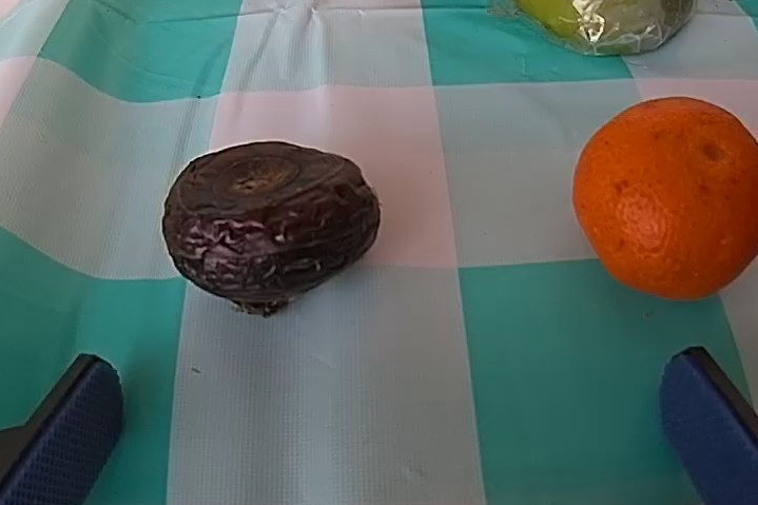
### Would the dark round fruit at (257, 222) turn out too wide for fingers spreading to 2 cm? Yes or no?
Yes

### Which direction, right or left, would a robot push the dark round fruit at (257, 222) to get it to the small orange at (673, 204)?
Right

